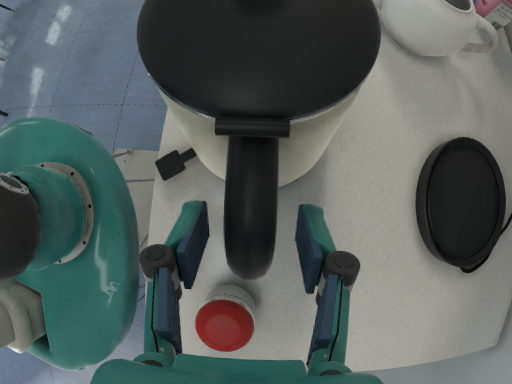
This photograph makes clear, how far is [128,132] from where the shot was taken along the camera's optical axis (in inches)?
48.19

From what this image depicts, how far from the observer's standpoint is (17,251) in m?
0.158

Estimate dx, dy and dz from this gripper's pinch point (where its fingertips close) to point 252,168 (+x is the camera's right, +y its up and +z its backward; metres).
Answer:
(0.001, 0.032, 0.030)

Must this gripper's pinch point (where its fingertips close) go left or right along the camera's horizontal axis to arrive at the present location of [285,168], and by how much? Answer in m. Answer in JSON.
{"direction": "right", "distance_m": 0.024}

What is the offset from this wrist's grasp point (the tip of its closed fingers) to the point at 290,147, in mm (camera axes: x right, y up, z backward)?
(21, 46, -1)

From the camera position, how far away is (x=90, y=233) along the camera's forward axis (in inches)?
12.78

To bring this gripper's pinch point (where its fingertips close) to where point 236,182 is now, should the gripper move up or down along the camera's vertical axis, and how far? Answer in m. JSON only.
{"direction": "up", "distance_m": 0.026}

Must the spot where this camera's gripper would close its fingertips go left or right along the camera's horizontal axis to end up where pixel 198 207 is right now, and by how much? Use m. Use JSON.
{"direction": "left", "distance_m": 0.028}

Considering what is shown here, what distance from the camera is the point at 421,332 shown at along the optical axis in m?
0.286

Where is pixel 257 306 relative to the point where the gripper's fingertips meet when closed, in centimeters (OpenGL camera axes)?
(0.4, -11.5, -15.6)

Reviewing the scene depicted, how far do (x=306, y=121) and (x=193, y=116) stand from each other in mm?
50

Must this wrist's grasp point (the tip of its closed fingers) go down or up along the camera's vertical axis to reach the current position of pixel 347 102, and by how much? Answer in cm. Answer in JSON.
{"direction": "up", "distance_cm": 6.4}

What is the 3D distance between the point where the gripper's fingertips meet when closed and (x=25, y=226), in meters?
0.210

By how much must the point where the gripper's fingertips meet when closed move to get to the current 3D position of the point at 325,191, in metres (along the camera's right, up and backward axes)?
(0.083, 0.023, -0.159)

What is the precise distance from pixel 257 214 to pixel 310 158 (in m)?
0.102

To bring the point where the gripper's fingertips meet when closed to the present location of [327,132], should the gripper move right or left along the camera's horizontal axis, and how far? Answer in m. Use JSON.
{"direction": "right", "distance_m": 0.043}

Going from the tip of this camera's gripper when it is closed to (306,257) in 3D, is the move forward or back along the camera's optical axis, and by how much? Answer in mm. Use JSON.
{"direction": "back", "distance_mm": 21}

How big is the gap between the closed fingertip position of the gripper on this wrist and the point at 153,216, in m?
0.202

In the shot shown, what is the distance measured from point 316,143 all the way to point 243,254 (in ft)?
0.268

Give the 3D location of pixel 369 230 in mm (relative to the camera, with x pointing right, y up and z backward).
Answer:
(138, -47, -292)
